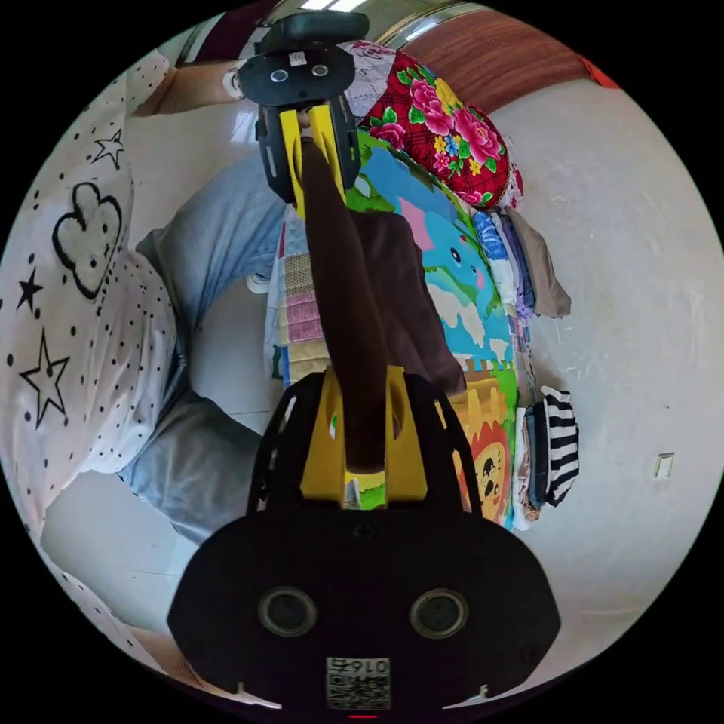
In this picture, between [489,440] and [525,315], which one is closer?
[489,440]

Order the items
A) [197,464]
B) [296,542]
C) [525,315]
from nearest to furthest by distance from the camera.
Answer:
[296,542], [197,464], [525,315]

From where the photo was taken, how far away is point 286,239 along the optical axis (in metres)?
0.371

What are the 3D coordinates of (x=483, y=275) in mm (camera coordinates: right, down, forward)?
(461, -371, 711)

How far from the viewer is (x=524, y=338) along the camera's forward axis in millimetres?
944

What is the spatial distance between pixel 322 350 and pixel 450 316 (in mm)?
357

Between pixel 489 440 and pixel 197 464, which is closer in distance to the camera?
pixel 197 464

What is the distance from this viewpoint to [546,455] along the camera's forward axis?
0.570 meters

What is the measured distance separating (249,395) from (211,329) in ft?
1.136

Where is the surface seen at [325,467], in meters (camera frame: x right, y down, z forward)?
(-0.013, 0.033, 0.067)

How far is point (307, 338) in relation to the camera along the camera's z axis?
0.352 metres

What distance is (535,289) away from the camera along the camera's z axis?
643 millimetres

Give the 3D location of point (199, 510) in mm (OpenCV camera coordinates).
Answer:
(-336, 283, 296)

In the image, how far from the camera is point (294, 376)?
0.345 m

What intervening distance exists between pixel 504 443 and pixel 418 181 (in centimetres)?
96.8

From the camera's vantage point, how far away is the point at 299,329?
14.05 inches

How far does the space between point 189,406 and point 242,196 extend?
465 millimetres

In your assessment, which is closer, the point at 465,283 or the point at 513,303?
the point at 465,283

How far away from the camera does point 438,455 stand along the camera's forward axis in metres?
0.069

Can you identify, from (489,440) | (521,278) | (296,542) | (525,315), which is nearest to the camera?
(296,542)

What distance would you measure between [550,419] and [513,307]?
0.584m

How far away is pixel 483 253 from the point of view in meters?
0.762

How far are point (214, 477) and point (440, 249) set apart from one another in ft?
2.663
